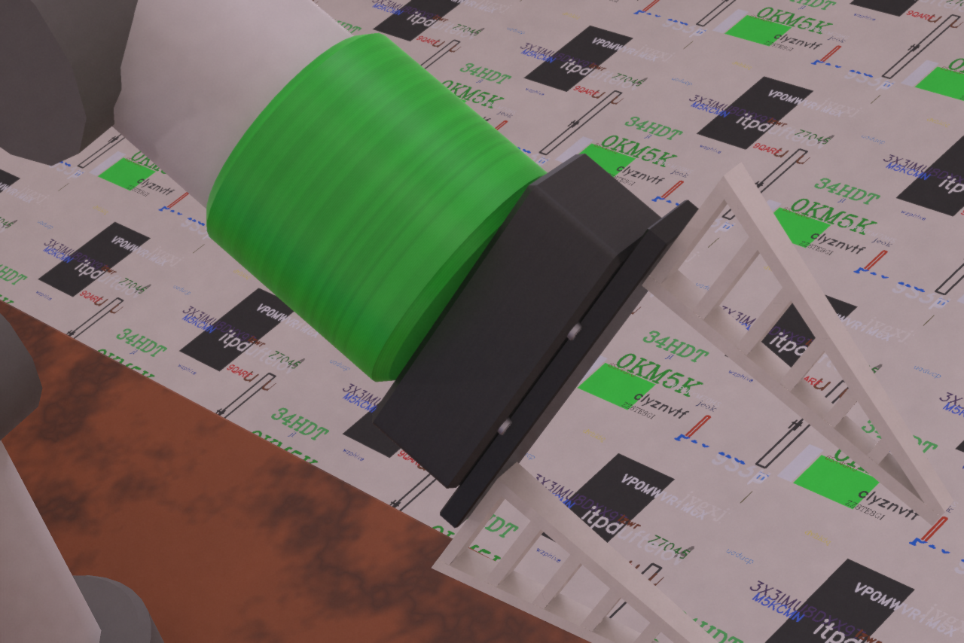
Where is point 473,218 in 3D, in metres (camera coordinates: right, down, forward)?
(-0.002, -0.024, 0.543)

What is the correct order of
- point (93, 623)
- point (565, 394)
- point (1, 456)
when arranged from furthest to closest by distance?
point (93, 623)
point (1, 456)
point (565, 394)

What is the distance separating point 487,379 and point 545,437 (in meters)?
1.437

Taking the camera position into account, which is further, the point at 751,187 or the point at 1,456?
the point at 1,456

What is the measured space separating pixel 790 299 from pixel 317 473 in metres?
0.548

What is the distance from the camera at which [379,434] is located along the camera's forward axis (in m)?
2.060

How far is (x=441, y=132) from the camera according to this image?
553mm

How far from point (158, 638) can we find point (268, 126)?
17.97 inches

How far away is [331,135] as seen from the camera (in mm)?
547

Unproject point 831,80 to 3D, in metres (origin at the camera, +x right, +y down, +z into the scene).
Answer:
(0.344, -0.236, 2.297)

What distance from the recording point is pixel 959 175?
6.974ft

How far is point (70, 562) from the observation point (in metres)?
1.050

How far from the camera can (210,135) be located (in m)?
0.559

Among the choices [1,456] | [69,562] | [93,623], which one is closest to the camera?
[1,456]

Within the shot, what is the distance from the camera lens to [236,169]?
1.813 ft

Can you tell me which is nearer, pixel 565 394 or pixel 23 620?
pixel 565 394

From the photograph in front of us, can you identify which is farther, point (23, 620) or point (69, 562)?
point (69, 562)

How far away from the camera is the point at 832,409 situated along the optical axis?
1.751 ft

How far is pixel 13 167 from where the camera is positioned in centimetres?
259.0

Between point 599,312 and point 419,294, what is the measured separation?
0.138 ft

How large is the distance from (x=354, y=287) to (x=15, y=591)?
40.0cm

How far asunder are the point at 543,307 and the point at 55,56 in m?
0.130

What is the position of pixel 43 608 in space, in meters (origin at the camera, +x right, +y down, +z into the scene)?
(-0.171, 0.112, 0.913)
